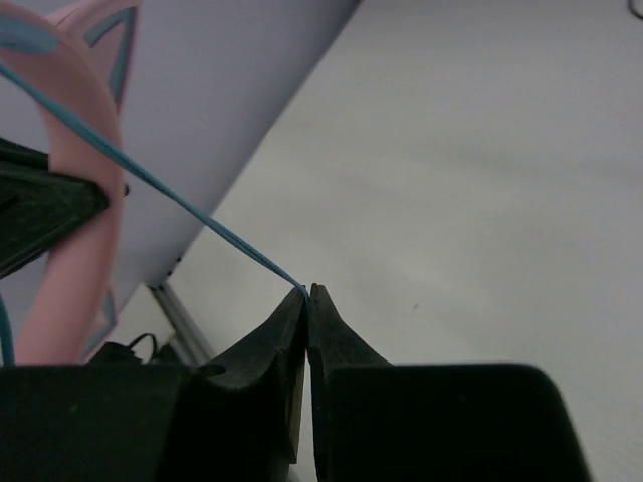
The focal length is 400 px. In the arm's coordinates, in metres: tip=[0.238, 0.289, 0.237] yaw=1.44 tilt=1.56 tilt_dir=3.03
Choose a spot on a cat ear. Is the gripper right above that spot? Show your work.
Cat ear: pixel (101, 24)
Going straight down, the gripper lands at: (497, 419)
Offset right in the image ~ -0.017 m
Offset up in the image ~ 0.071 m
Image right, in the arm's axes = (cos(yaw), sin(yaw)) = (cos(1.44), sin(1.44)) = (0.130, 0.991)
Image up, in the arm's axes = (-sin(yaw), cos(yaw)) = (-0.991, 0.130)
Move = offset right * image right + offset up * image up = -0.017 * (0.130, 0.991) + 0.071 * (-0.991, 0.130) = (-0.073, -0.008) m
New position = tip + move = (0.238, 0.289) + (-0.073, -0.008) = (0.165, 0.281) m
Length of the move = sqrt((-0.073)**2 + (-0.008)**2) = 0.073 m
Lined up (within 0.02 m)? 0.073 >= 0.02, so no
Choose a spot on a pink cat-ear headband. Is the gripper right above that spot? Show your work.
Pink cat-ear headband: pixel (78, 67)
Going straight down, the gripper lands at: (497, 419)
Offset right in the image ~ -0.025 m
Offset up in the image ~ 0.054 m
Image right, in the arm's axes = (cos(yaw), sin(yaw)) = (cos(1.44), sin(1.44)) = (0.130, 0.991)
Image up, in the arm's axes = (-sin(yaw), cos(yaw)) = (-0.991, 0.130)
Move = offset right * image right + offset up * image up = -0.025 * (0.130, 0.991) + 0.054 * (-0.991, 0.130) = (-0.057, -0.018) m
New position = tip + move = (0.238, 0.289) + (-0.057, -0.018) = (0.181, 0.271) m
Length of the move = sqrt((-0.057)**2 + (-0.018)**2) = 0.060 m
Lined up (within 0.02 m)? 0.060 >= 0.02, so no
